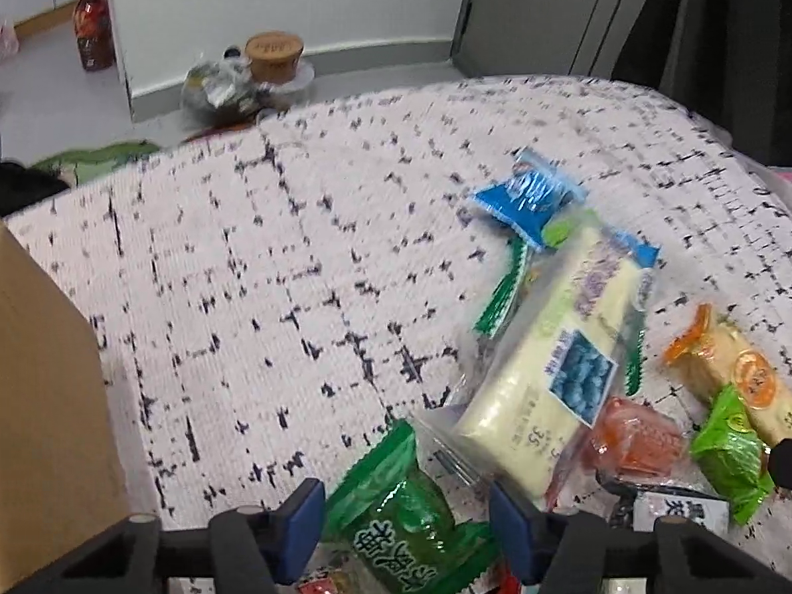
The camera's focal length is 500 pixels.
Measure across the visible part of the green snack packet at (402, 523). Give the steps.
Real span ≈ 5.6 cm
Edge pixels: (353, 466), (460, 590)
Apparent span = sqrt((460 - 353)^2 + (590 - 466)^2) = 164 px
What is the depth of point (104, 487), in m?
0.149
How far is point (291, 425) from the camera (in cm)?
20.0
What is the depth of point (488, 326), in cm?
21.2
